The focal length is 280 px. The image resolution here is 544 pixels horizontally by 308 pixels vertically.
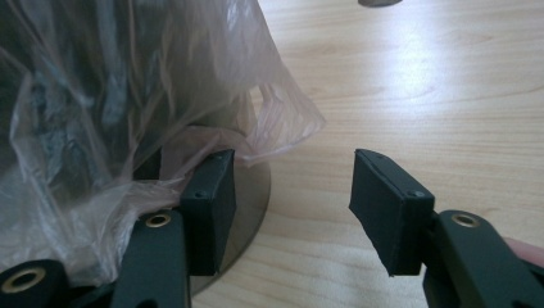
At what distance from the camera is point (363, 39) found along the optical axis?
0.258m

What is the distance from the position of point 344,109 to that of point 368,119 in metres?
0.020

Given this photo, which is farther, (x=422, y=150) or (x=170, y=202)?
(x=422, y=150)

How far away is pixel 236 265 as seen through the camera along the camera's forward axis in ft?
0.474

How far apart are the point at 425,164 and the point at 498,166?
0.116 ft

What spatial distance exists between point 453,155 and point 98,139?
172 millimetres

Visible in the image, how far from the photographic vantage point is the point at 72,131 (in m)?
0.072

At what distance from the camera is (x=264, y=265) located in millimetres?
141

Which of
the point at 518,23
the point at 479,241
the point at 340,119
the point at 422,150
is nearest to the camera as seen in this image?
the point at 479,241

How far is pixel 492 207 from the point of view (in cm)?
13.5

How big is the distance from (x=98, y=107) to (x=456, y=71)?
228 millimetres

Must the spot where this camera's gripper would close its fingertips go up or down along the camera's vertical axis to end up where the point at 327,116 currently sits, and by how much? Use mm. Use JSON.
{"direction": "up", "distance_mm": 34}

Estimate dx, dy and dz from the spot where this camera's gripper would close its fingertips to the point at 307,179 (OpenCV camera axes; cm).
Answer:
(1.3, 0.9, 5.8)

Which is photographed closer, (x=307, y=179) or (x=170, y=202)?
(x=170, y=202)

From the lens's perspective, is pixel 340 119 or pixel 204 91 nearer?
pixel 204 91

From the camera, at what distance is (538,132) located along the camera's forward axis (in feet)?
0.511

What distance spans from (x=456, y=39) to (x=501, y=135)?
0.109m

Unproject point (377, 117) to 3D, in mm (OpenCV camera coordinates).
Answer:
(73, -25, 190)

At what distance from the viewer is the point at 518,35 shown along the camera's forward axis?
0.213m

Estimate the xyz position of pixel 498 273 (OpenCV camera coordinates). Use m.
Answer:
(0.043, 0.023, 0.052)

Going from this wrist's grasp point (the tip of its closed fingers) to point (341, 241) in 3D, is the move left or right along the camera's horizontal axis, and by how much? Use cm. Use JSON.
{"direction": "right", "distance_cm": 2.7}

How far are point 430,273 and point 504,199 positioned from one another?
10.0 centimetres

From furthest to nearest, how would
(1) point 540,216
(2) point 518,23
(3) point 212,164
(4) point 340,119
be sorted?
(2) point 518,23 → (4) point 340,119 → (1) point 540,216 → (3) point 212,164

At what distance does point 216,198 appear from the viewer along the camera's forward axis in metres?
0.073

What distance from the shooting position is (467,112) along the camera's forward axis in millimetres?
176

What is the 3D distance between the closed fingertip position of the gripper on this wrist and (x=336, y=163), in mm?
68

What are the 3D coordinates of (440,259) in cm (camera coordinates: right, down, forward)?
(4.0, 2.5, 6.6)
